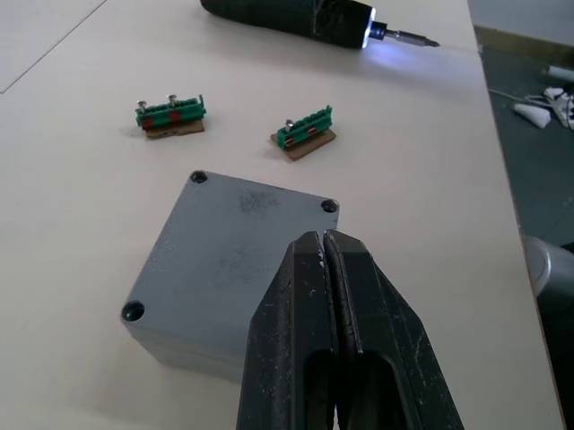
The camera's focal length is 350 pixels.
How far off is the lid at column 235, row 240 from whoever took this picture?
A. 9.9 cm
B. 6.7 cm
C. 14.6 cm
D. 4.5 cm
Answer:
C
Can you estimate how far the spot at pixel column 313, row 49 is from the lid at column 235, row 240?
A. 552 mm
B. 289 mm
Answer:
B
